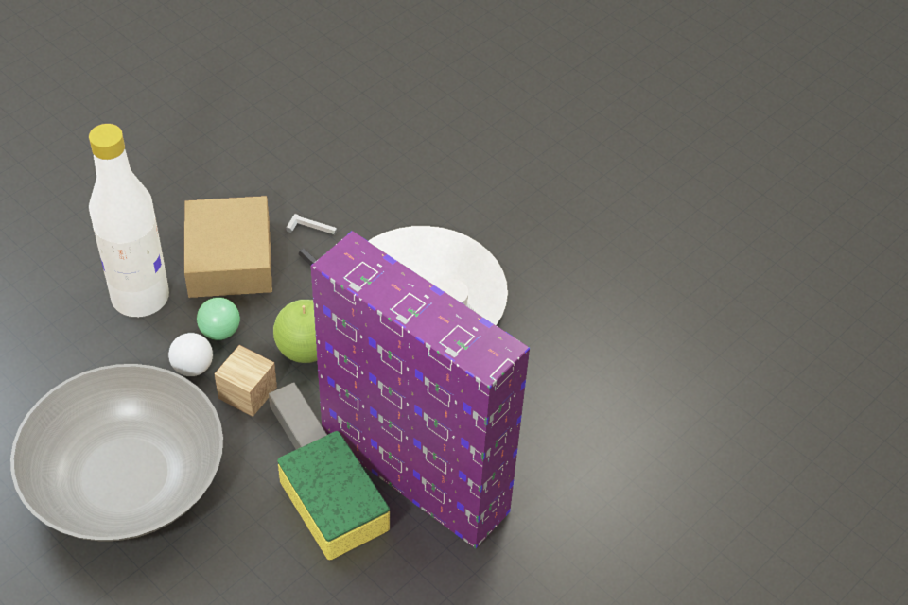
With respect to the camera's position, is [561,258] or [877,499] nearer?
[877,499]

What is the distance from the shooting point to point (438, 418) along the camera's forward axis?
122.4 centimetres

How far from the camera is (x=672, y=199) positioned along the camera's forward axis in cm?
161.9

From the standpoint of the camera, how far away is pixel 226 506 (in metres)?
1.354

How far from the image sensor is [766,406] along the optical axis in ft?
4.744

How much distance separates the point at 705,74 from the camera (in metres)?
1.752

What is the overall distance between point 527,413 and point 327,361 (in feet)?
0.772

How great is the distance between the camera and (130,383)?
4.588ft

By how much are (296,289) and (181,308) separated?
0.396 ft

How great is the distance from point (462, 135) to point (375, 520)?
0.536m

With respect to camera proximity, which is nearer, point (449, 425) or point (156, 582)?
point (449, 425)

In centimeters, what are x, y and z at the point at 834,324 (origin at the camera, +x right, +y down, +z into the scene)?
(39.8, 2.3, 151.4)

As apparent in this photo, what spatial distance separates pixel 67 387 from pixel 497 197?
517 millimetres

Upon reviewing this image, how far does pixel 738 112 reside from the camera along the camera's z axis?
5.613 ft

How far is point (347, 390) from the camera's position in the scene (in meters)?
1.308

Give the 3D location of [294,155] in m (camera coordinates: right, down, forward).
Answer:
(-0.181, -0.167, 1.644)

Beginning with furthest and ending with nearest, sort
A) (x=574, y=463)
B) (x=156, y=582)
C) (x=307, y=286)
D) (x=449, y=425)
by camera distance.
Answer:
(x=307, y=286) > (x=574, y=463) > (x=156, y=582) > (x=449, y=425)

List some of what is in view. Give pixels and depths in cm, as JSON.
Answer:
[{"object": "box", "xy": [227, 247], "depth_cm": 150.0}, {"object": "block", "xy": [246, 380], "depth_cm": 139.5}]
